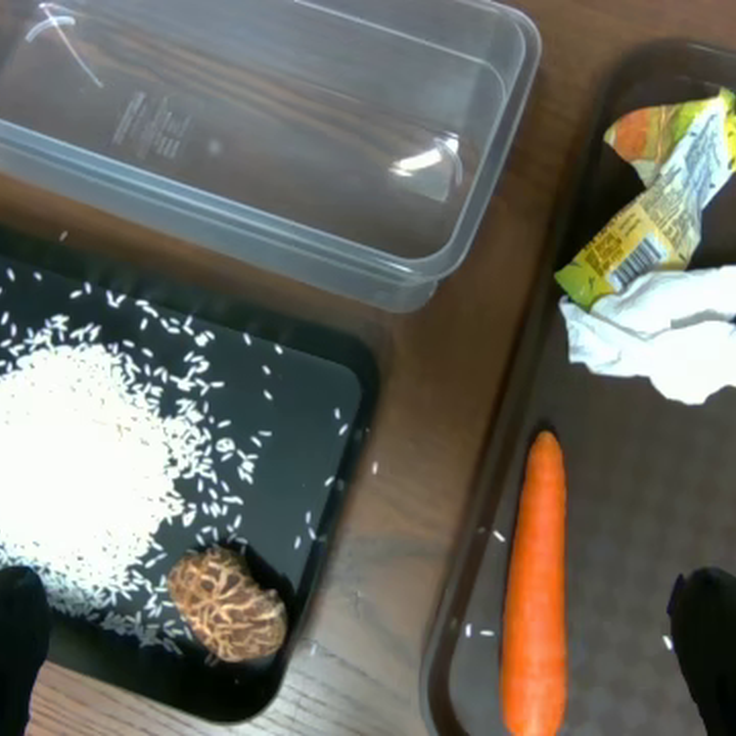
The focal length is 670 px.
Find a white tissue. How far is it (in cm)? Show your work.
Position in the image: (657, 334)
Endpoints: (690, 273), (718, 388)
Span in the image = √((718 - 690)² + (388 - 273)²) = 118 px
Physical span ≈ 5.9 cm
Depth = focal length · physical span / span in the image = 670 · 5.9 / 118 = 33.5 cm
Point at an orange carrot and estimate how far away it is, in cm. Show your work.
Position in the image: (534, 657)
Endpoints: (508, 583), (563, 583)
Span in the image = 563 - 508 = 55 px
Physical span ≈ 2.6 cm
Depth = focal length · physical span / span in the image = 670 · 2.6 / 55 = 31.7 cm
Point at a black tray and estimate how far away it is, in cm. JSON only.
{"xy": [225, 694], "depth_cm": 32.0}
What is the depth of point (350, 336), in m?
0.361
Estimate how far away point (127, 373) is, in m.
0.361
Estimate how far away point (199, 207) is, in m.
0.284
